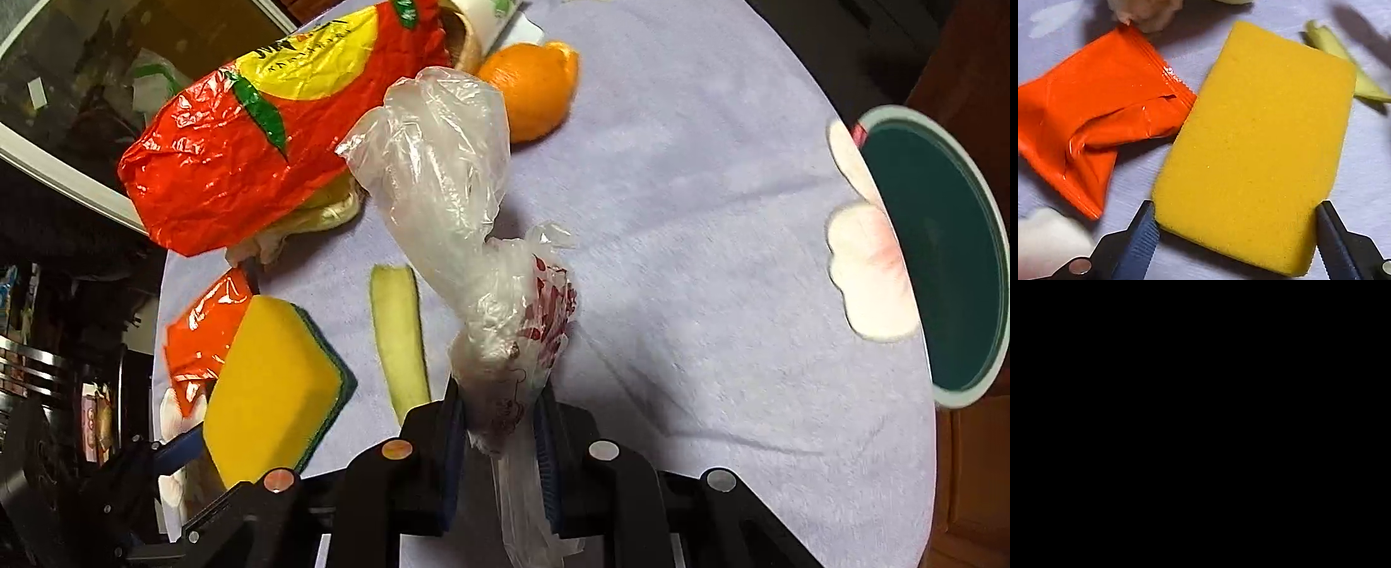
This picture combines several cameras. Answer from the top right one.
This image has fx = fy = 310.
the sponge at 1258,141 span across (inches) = 2.8
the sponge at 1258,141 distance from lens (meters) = 0.134
